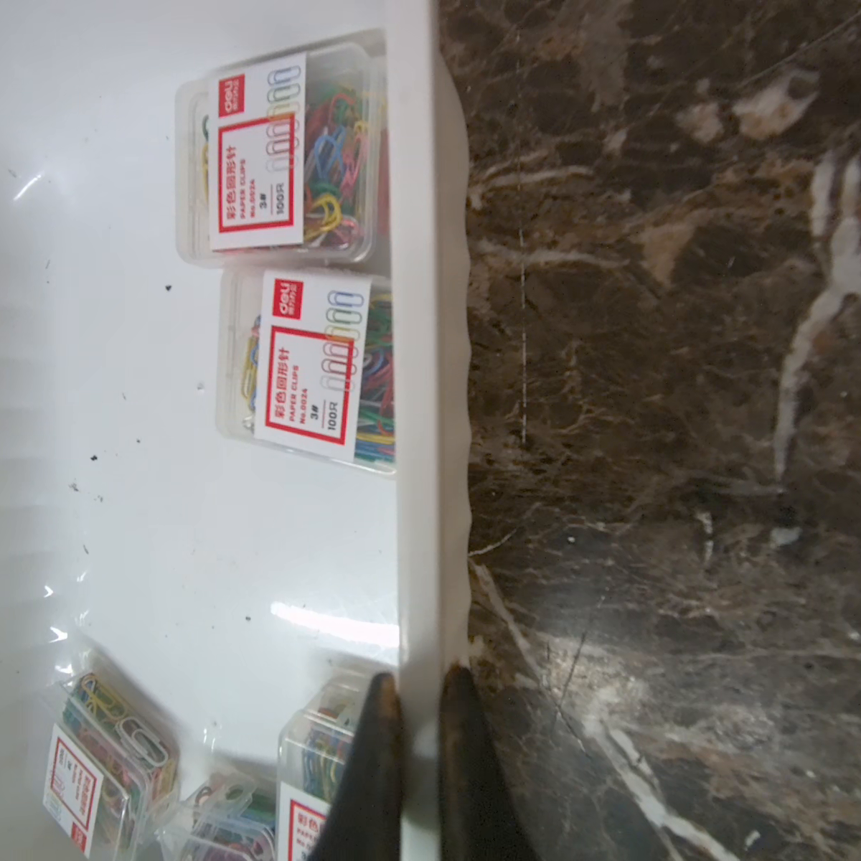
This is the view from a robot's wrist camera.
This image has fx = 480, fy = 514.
1. Measure the sideways offset of the large shallow white plastic tray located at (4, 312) from the jaws.
Left: 172 millimeters
2. How far must I translate sideways so my jaws align with the label located at (258, 94)?
Left: 47 millimeters
3. After a 300 millimeters push forward along its pointing axis, is the end effector still shy of the large shallow white plastic tray?
No
4. On the wrist camera, does the arm need to shift up or down to be pointed dead at the label located at (258, 94)?
Up
5. how much up/down does the arm need to go, in the gripper's own frame, to face the large shallow white plastic tray straight on
Up: 39 millimeters
